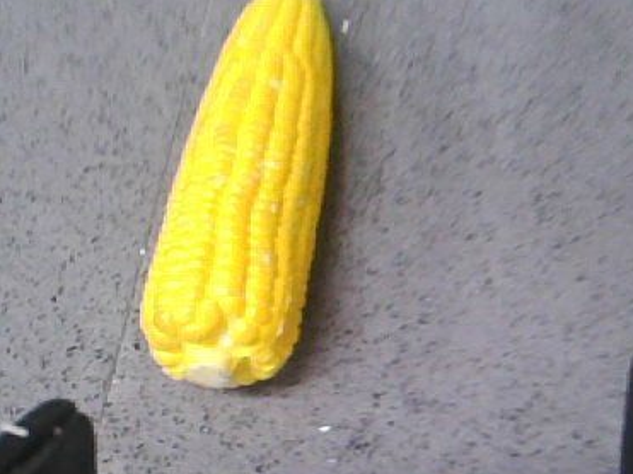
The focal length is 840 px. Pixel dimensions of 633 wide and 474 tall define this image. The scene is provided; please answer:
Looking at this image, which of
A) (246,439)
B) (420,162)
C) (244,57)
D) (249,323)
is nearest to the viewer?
(249,323)

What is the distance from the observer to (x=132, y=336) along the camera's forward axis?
0.290 meters

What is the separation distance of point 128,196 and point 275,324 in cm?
10.7

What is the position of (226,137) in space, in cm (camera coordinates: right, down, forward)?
(-2.9, -3.2, 26.9)

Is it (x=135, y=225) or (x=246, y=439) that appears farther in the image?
(x=135, y=225)

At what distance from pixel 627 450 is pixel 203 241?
0.502 feet

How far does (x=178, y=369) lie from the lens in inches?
10.11

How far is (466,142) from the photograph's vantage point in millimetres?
316

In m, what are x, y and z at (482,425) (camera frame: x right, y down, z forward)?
(0.051, 0.058, 0.257)

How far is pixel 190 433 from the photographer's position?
0.269 meters

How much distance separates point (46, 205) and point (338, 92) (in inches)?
4.79

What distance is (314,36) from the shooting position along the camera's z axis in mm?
308

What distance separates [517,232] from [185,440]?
0.132 m

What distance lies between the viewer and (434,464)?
25.3 cm

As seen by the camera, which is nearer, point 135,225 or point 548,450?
point 548,450

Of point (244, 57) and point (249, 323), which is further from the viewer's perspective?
point (244, 57)

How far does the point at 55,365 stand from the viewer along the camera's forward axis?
0.288 meters

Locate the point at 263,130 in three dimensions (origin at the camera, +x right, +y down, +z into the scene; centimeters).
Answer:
(-1.7, -3.4, 27.0)

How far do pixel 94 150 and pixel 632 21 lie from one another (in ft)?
0.733

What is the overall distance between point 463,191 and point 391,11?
10.0 centimetres

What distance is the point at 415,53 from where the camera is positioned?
0.345 m

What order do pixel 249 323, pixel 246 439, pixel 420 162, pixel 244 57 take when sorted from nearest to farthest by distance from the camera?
pixel 249 323 → pixel 246 439 → pixel 244 57 → pixel 420 162

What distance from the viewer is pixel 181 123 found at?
34.0cm
